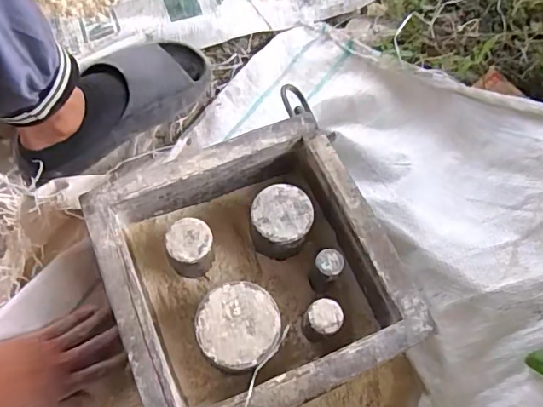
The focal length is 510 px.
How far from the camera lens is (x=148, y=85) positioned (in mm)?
592

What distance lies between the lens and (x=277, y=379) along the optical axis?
41.2 cm

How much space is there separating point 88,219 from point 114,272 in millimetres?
57

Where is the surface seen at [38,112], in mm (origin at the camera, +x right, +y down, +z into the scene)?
(-218, -85, 473)

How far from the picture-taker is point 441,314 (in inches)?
19.37

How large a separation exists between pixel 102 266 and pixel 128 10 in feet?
1.31

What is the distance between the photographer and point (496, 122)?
1.816 ft

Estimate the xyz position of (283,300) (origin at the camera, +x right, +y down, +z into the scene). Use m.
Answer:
(0.012, 0.100, 0.520)

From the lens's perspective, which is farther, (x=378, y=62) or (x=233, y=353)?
(x=378, y=62)

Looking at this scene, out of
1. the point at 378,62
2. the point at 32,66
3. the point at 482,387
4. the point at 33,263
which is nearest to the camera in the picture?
the point at 32,66

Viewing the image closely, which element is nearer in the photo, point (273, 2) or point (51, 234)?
point (51, 234)

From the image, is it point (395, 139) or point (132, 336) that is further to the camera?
point (395, 139)

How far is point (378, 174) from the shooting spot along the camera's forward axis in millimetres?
576

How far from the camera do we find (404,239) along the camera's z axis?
52.6 cm

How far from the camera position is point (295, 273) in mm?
522

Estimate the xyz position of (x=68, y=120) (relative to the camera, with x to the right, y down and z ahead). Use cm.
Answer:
(-20.9, -8.6, 52.1)

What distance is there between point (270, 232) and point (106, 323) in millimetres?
215

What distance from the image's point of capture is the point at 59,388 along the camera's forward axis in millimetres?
486

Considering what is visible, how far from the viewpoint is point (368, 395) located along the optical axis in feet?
1.72

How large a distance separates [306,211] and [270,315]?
10.2 centimetres

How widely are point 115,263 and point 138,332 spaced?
2.61 inches

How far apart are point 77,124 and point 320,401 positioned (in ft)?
1.27

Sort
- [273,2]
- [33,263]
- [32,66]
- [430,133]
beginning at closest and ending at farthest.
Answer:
[32,66] < [33,263] < [430,133] < [273,2]
